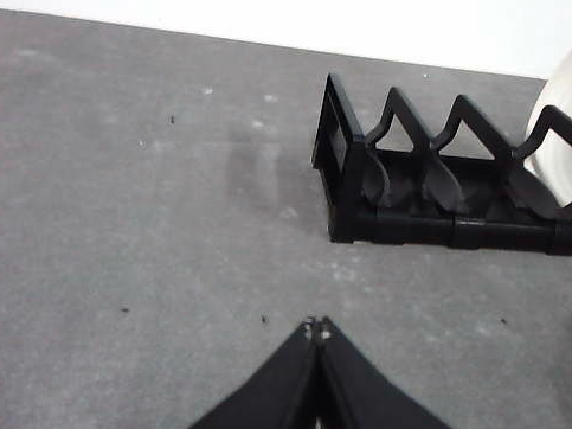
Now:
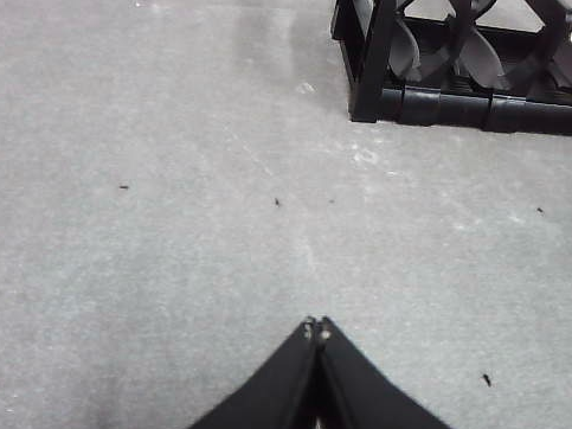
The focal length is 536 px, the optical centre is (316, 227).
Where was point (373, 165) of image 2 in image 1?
[351, 282]
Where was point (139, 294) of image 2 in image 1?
[136, 411]
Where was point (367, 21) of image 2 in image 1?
[342, 156]
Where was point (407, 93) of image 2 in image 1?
[380, 216]
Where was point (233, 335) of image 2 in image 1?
out of view
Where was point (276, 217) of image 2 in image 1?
[263, 334]
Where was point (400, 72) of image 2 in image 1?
[373, 199]
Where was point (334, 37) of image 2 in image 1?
[315, 166]
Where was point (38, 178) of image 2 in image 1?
[47, 303]
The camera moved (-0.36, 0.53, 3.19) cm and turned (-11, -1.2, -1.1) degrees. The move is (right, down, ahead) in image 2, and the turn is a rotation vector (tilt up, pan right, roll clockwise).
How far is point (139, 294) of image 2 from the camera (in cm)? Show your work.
Match in image 1: (136, 411)
Lens distortion: small
With the camera's turn undone = (136, 411) rotated by (11, 1.2, 1.1) degrees = (154, 298)
Disparity in x = 154 - 139 = 15 px
Pixels from centre = 154 - 316 = -162 px
Depth = (focal length * move right - pixels from centre * move ahead) / disparity = (536 * (-0.36) - (-162) * 3.19) / 15 = (-192.96 - (-516.78)) / 15 = 323.82 / 15 = 21.6 cm
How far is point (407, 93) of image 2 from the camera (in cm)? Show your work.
Match in image 1: (380, 216)
Lens distortion: small
With the camera's turn undone = (380, 216) rotated by (11, 1.2, 1.1) degrees = (394, 113)
Disparity in y = 113 - 93 = 20 px
Pixels from centre = 113 - 227 = -114 px
Depth = (focal length * move down - pixels from centre * move ahead) / disparity = (536 * 0.53 - (-114) * 3.19) / 20 = (284.08 - (-363.66)) / 20 = 647.74 / 20 = 32.4 cm
